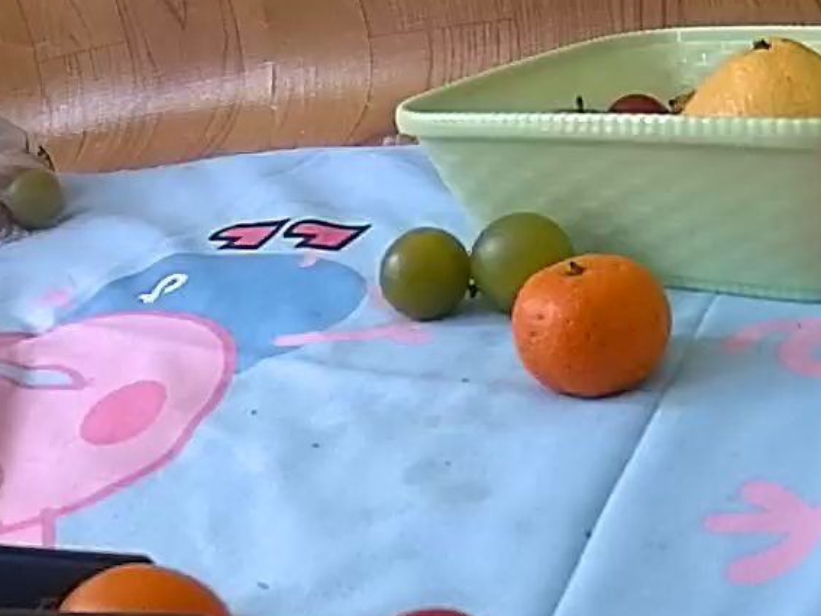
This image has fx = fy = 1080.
[request] If the orange at pixel (591, 315) gets towed away from the middle of the image, which side goes last, left or right?
Options: left | right
[reply] left
[request] Which edge of the photo, right or left, is the orange at pixel (591, 315) nearer to?
Options: right | left
[reply] right
